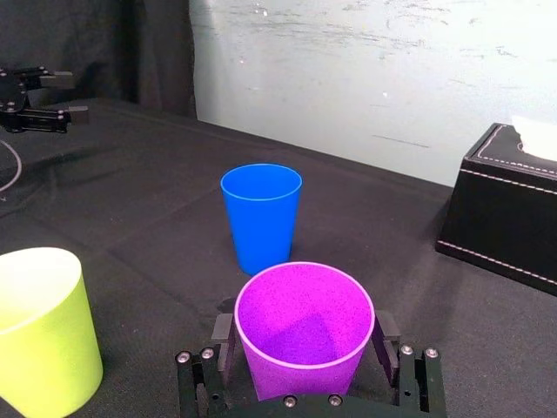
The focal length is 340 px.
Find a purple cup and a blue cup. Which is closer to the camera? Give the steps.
Purple cup: at (304, 326), depth: about 20.1 cm
Blue cup: at (262, 217), depth: about 25.1 cm
Compare the depths: 20.1 < 25.1
Closer to the camera: purple cup
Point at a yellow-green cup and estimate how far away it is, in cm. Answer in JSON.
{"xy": [39, 334], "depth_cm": 15.2}
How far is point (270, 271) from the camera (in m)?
0.179
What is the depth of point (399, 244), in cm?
33.3
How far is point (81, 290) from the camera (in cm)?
17.4
